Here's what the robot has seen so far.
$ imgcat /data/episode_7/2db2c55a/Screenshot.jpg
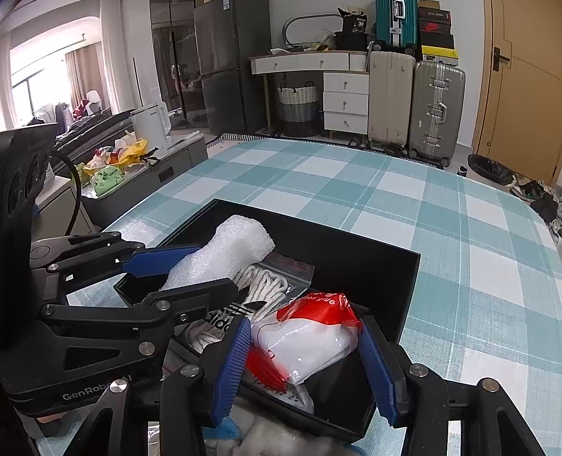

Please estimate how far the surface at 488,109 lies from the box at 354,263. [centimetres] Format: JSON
{"answer_cm": 226.0}
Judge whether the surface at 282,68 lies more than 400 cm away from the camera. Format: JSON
{"answer": false}
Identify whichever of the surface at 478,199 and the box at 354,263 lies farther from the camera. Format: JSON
{"answer": "surface at 478,199"}
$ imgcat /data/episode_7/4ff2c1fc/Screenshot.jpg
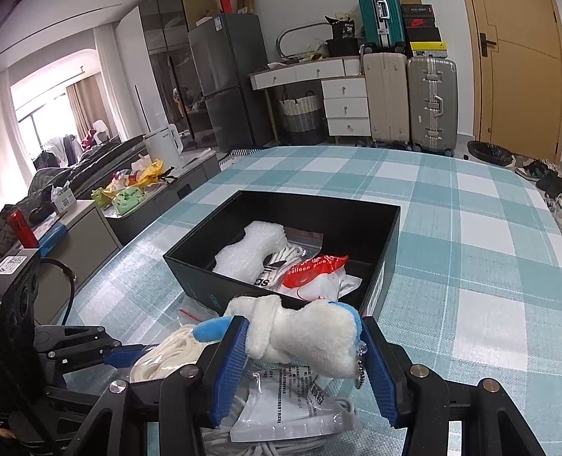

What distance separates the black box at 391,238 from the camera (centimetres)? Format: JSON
{"answer_cm": 17.6}
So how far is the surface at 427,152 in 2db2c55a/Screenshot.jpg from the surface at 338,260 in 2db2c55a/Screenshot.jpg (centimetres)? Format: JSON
{"answer_cm": 173.4}
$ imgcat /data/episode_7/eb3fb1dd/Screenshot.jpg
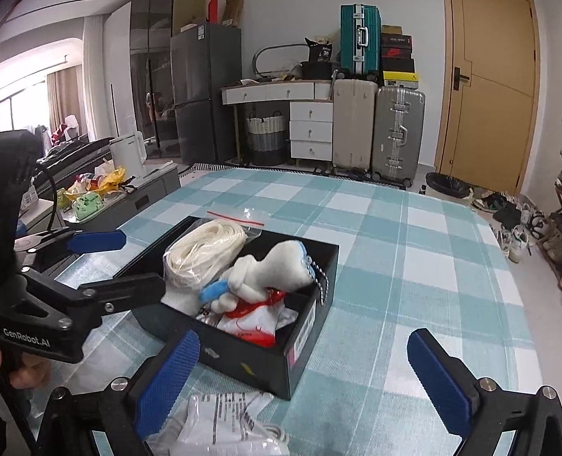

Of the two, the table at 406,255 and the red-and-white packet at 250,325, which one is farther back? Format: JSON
{"answer": "table"}
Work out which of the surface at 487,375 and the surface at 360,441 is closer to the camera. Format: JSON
{"answer": "surface at 360,441"}
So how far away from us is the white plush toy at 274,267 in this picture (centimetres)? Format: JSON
{"answer_cm": 18.6}
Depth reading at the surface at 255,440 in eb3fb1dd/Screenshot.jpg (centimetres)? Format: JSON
{"answer_cm": 10.7}
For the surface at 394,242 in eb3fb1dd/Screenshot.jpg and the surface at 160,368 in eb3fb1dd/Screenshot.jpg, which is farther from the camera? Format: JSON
{"answer": "surface at 394,242 in eb3fb1dd/Screenshot.jpg"}
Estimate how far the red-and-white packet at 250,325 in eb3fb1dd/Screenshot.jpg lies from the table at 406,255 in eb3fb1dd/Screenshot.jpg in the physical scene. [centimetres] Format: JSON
{"answer_cm": 24.6}
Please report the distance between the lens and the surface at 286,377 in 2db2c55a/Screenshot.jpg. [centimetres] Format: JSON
{"answer_cm": 9.3}
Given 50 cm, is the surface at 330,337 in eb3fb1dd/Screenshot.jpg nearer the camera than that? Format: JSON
{"answer": true}
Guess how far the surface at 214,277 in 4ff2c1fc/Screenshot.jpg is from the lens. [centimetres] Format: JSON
{"answer_cm": 17.7}
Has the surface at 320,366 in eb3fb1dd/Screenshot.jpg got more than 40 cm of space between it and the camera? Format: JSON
{"answer": false}
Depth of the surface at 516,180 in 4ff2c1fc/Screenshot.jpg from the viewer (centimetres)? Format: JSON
{"answer_cm": 33.6}
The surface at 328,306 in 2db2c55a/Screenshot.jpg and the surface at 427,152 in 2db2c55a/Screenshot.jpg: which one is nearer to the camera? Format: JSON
{"answer": "surface at 328,306 in 2db2c55a/Screenshot.jpg"}
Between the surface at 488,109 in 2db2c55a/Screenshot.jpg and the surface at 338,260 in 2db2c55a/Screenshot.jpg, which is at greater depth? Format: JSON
{"answer": "surface at 488,109 in 2db2c55a/Screenshot.jpg"}
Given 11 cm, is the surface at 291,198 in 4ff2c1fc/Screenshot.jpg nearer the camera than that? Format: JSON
{"answer": false}
